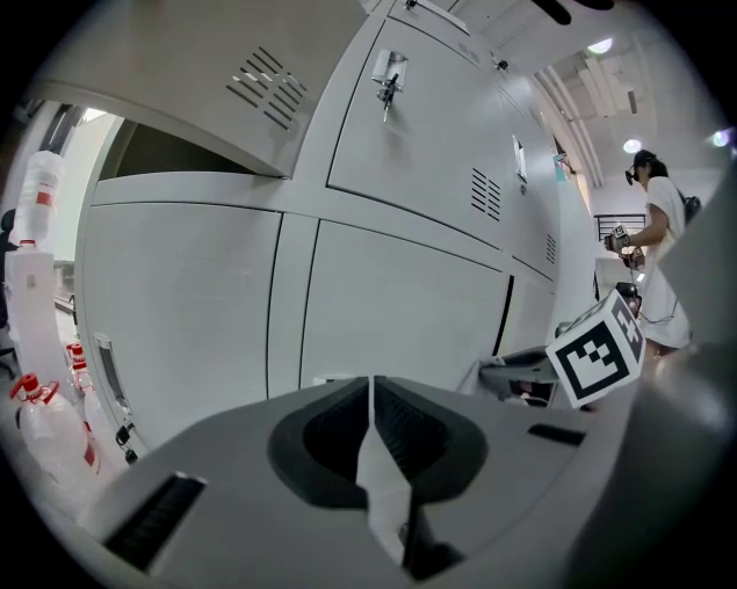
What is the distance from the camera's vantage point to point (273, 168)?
0.364 ft

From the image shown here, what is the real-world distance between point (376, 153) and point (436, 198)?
81mm

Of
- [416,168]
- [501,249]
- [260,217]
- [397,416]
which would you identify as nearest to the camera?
[397,416]

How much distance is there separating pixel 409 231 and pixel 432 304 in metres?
0.083

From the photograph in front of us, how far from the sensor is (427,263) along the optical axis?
0.179 m

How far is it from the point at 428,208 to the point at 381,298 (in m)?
0.111

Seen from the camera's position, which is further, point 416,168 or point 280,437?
point 416,168

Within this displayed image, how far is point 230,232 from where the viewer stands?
0.116 meters

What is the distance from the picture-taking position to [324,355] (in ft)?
0.511

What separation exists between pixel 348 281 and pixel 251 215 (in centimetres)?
10.0

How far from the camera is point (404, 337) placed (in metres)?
0.182

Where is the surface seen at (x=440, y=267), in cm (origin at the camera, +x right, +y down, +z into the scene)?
(8.0, -3.0, 18.5)

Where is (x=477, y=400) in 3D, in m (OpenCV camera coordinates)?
(0.053, 0.051, 0.069)

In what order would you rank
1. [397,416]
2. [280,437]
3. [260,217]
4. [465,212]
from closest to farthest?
[280,437] → [397,416] → [260,217] → [465,212]

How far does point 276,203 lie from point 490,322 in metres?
0.305

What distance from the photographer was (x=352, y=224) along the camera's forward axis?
0.486 ft

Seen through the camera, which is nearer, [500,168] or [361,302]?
[361,302]

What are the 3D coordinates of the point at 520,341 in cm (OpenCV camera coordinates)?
(29.3, 9.1, 26.9)

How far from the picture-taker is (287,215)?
13.0cm

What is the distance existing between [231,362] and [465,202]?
1.011 ft

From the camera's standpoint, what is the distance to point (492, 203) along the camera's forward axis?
0.675 feet

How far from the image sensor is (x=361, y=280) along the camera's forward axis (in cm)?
15.8

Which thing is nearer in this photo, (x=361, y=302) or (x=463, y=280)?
(x=361, y=302)
